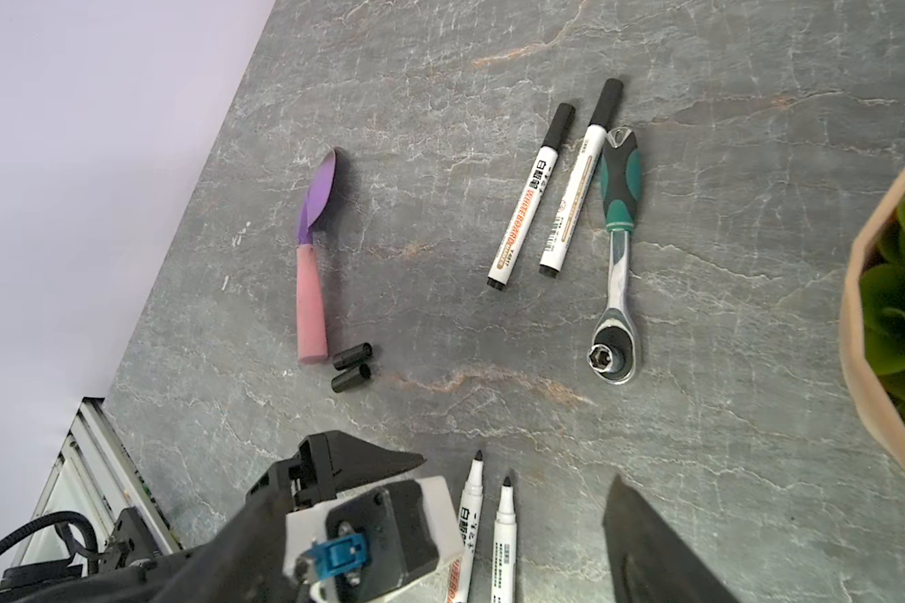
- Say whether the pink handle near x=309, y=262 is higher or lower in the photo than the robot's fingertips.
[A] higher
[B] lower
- A
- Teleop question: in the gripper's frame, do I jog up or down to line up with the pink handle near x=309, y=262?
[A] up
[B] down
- B
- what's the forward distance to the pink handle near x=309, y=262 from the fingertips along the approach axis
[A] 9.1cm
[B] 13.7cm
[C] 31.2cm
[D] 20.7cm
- C
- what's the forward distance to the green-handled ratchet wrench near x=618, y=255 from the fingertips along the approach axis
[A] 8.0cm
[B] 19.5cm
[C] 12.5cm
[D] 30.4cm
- B
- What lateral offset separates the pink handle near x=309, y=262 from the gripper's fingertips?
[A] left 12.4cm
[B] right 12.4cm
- A
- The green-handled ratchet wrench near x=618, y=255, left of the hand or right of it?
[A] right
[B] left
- A
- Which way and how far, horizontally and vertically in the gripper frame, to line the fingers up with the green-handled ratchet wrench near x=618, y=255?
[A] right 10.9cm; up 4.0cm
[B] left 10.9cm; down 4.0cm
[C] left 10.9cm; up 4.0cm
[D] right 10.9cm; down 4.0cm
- D
